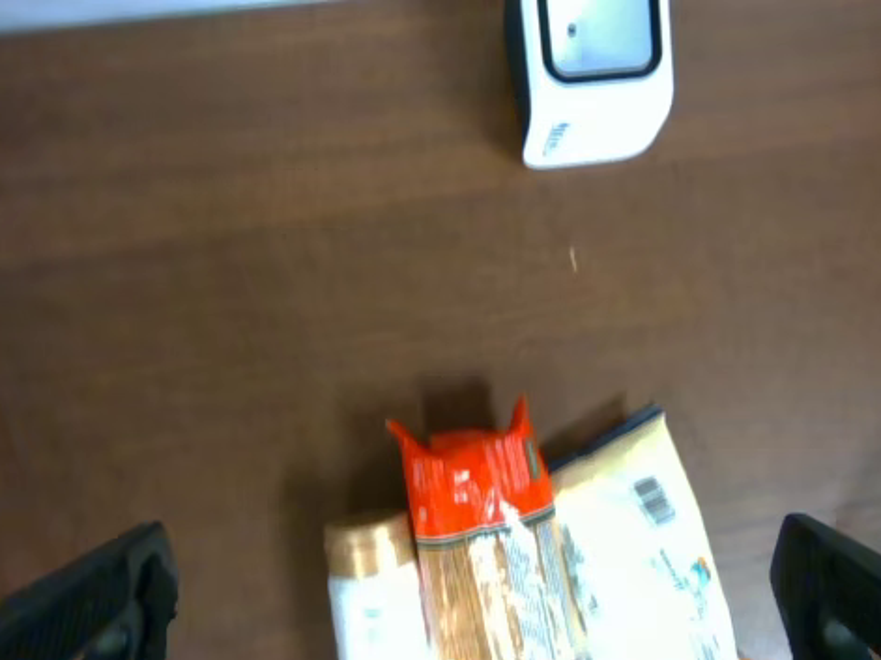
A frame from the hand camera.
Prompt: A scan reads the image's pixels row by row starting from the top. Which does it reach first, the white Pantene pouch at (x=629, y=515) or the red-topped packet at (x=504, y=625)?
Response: the white Pantene pouch

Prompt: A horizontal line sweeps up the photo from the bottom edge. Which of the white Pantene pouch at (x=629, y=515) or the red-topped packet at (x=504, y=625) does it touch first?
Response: the red-topped packet

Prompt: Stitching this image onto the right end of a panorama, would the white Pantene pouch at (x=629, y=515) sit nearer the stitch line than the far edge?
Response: no

